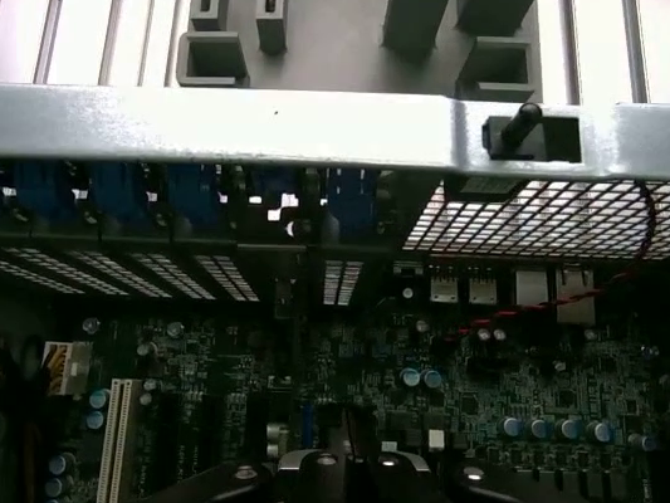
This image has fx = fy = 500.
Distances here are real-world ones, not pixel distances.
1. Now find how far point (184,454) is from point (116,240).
0.128 m
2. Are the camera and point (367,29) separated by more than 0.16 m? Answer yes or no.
yes
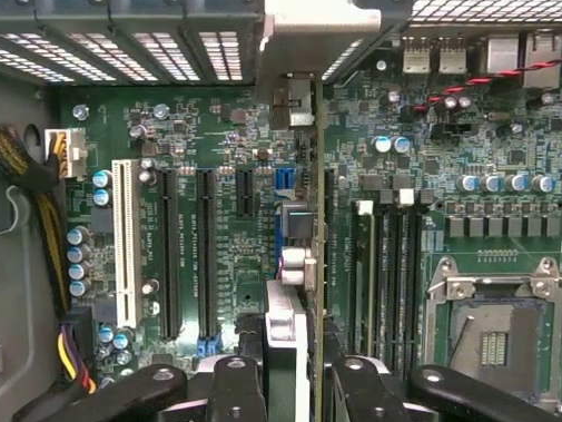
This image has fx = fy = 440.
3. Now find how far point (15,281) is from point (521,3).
0.242 m
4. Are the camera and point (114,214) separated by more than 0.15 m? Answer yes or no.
yes
